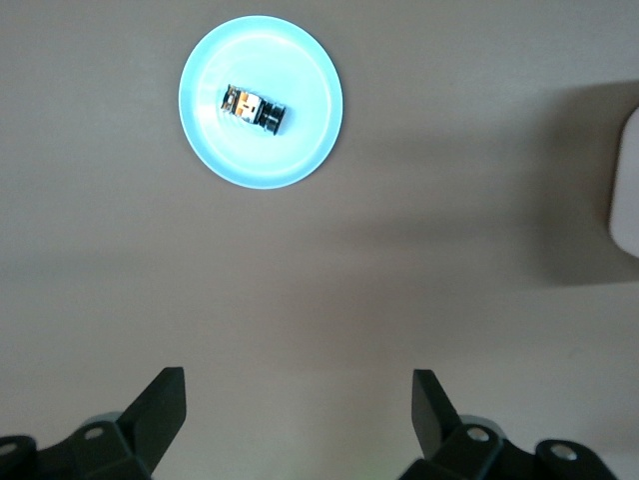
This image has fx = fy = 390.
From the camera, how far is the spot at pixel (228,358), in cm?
Roughly 55.0cm
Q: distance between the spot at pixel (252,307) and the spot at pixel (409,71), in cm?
Roughly 35.6cm
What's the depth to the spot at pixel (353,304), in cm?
Roughly 52.9cm
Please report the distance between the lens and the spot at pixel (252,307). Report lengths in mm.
Roughly 527mm
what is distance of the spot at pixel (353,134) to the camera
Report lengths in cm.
Roughly 46.3cm
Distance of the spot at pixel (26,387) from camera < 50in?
Yes
